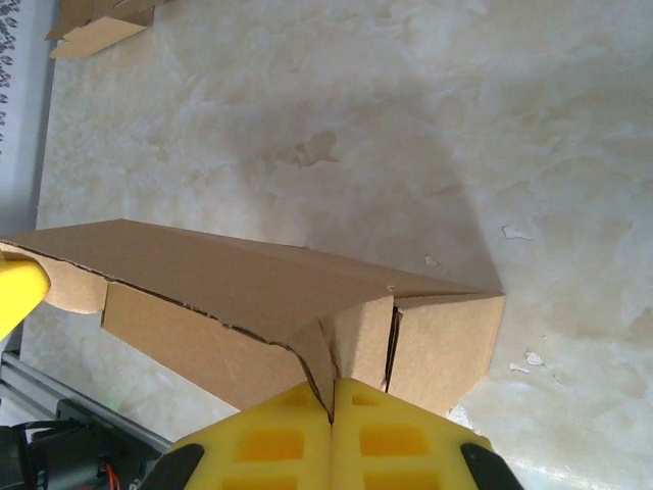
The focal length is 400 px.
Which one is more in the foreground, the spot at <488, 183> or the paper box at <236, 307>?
The paper box at <236, 307>.
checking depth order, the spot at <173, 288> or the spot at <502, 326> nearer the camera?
The spot at <173, 288>.
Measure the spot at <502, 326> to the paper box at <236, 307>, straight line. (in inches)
7.5 in.
